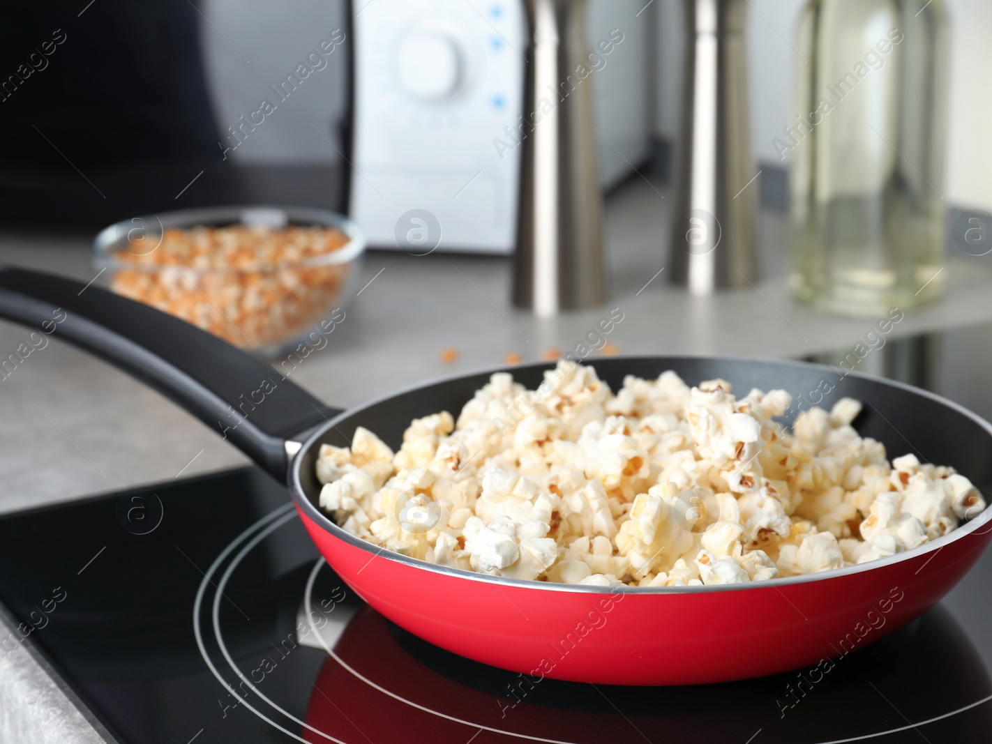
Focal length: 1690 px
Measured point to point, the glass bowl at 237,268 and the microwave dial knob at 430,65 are 20.4 cm apart.
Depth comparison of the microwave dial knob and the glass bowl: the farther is the microwave dial knob.
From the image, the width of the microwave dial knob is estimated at 4.4 cm.
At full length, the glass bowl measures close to 14.1 cm.
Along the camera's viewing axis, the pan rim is 49.7 cm out.
